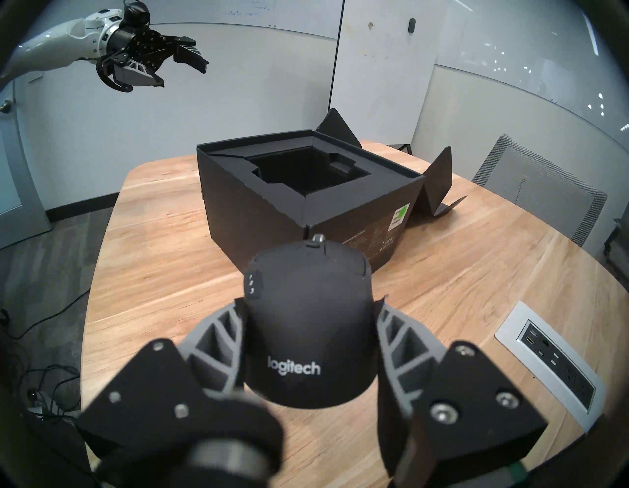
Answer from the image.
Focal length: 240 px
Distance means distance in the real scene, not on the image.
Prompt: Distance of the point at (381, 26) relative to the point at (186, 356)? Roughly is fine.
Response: 95in

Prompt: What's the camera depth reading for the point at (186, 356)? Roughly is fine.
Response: 3in

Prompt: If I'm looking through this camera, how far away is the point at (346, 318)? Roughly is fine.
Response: 4in

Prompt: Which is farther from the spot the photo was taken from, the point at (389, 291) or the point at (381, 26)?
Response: The point at (381, 26)

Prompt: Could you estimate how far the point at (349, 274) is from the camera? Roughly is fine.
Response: 4in

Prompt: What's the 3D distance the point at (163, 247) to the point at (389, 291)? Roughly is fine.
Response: 14in

